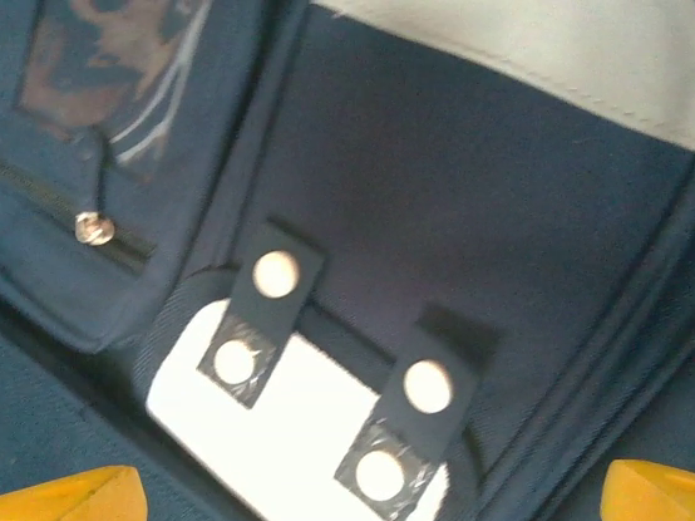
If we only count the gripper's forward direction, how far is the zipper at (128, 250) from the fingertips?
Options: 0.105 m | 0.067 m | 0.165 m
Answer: 0.105 m
